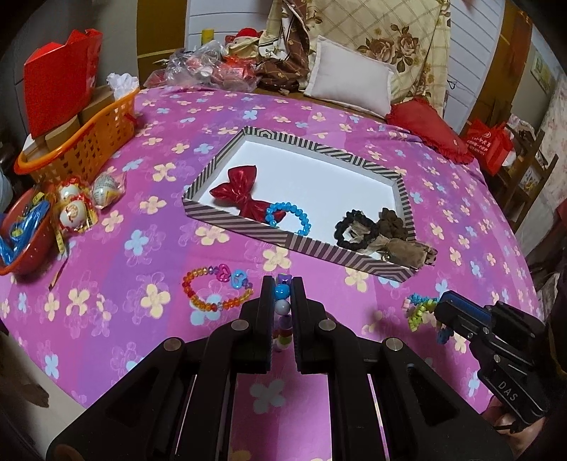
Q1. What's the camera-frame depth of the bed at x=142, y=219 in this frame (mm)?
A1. That's 274mm.

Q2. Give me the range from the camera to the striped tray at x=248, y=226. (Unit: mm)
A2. Maybe 265mm.

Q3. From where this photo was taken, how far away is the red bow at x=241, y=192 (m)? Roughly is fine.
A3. About 0.30m.

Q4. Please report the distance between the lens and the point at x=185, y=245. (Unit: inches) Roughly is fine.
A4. Somewhere near 10in.

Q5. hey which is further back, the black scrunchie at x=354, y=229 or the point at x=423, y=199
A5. It's the point at x=423, y=199.

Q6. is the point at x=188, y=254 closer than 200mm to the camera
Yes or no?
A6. no

